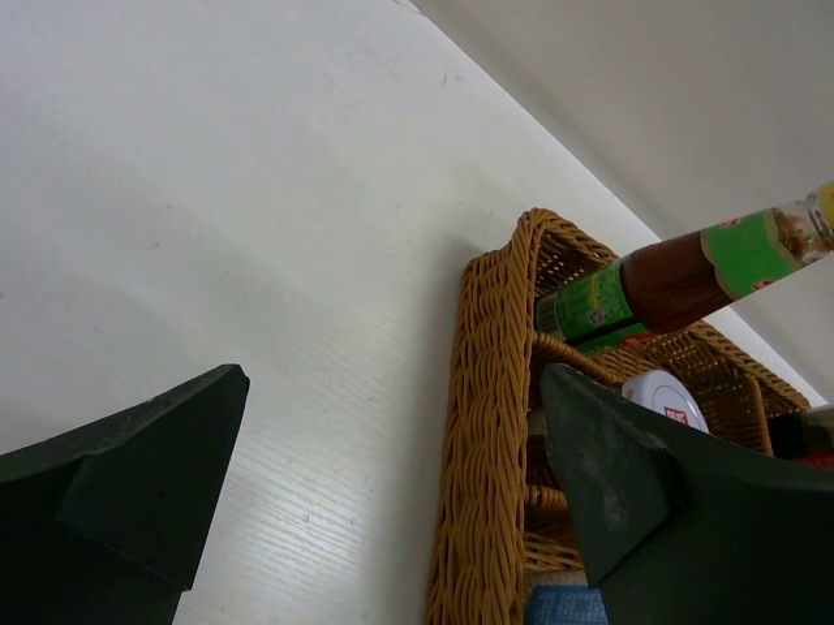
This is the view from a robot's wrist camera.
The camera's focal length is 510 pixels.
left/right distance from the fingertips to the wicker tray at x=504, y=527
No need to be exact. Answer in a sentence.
Taken left-right from the claw, the wicker tray is located 47 millimeters right.
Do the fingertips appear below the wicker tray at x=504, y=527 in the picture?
No.
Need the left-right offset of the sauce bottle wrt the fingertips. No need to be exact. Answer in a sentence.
The left/right displacement of the sauce bottle relative to the tool tip is 146 millimeters right.
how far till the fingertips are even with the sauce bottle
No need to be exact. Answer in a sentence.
For the fingertips to be even with the sauce bottle, the arm must advance 106 millimeters.
